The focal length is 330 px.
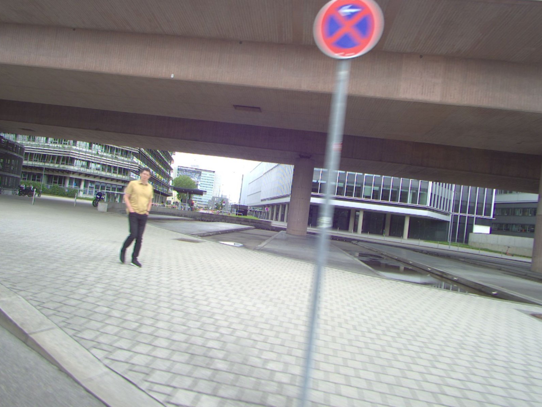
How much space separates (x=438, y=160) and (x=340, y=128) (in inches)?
1296

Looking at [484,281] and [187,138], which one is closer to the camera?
[484,281]

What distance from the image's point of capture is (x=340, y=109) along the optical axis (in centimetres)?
227

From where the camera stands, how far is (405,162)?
31.5 meters

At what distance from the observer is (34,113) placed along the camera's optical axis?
1389 inches

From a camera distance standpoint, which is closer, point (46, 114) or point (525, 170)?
point (525, 170)

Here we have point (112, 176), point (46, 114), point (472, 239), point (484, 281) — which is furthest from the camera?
point (112, 176)

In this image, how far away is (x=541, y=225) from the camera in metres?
21.4

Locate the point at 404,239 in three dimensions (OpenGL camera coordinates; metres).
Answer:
(24.46, -6.32, -61.46)

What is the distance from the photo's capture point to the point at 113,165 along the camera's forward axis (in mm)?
77283

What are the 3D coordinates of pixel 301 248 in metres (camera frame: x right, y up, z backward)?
(1.46, -2.10, -16.12)

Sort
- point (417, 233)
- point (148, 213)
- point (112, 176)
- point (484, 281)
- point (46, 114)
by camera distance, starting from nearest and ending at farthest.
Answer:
point (148, 213), point (484, 281), point (46, 114), point (417, 233), point (112, 176)

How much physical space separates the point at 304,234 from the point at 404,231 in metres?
36.4

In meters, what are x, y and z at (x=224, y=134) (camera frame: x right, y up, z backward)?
(-4.60, 6.51, -33.15)

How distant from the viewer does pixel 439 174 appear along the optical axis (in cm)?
3394

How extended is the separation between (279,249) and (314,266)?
5.03 metres

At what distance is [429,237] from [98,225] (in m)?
67.7

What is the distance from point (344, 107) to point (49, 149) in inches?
3343

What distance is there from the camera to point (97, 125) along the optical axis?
34503 mm

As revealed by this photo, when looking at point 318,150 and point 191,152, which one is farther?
point 191,152

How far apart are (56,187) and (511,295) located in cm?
7989

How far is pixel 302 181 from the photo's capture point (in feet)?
106

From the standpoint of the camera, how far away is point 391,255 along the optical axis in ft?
71.1
